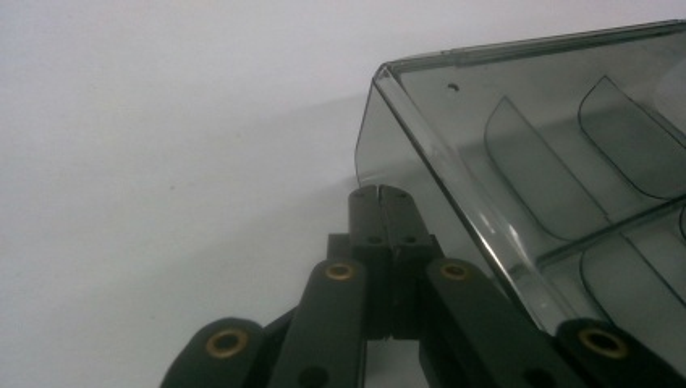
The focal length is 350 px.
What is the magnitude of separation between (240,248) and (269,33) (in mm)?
118

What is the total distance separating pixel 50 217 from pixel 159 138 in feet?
0.143

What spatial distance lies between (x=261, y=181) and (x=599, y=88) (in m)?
0.175

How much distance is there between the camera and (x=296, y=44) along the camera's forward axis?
0.177m

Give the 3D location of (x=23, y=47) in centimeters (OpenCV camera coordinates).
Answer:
(-13.4, -6.2, 14.7)

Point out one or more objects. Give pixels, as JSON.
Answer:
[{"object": "box", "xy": [421, 136]}]

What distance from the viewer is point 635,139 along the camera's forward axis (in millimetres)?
167

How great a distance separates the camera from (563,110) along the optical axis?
0.551 feet

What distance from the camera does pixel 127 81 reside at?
147 millimetres

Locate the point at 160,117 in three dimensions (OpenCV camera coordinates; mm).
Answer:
(-73, -31, 140)

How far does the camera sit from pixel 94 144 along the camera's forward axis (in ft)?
0.421

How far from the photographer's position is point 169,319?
10.2cm

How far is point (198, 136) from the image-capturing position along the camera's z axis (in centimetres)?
13.8

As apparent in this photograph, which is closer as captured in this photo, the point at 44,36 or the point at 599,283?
the point at 599,283

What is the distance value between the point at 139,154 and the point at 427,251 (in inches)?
4.40

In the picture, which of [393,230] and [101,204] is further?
[101,204]

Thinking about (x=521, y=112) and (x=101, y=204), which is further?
(x=521, y=112)

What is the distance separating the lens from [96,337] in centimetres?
9.7
